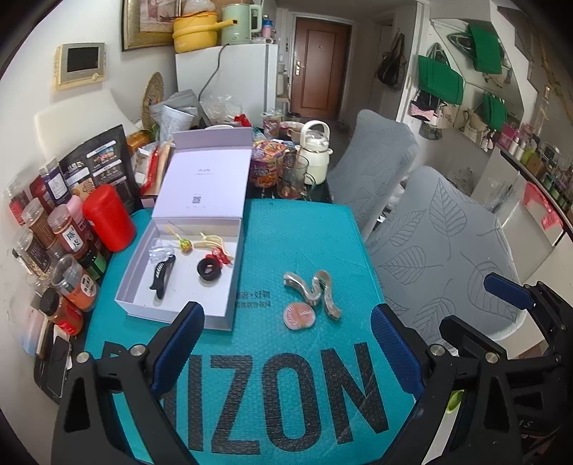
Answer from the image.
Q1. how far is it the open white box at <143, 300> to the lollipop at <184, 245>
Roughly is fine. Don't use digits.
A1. fifteen centimetres

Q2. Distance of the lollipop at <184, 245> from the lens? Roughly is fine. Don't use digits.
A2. forty-four centimetres

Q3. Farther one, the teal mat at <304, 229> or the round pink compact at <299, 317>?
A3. the teal mat

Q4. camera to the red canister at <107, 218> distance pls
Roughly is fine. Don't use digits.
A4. thirty-eight centimetres

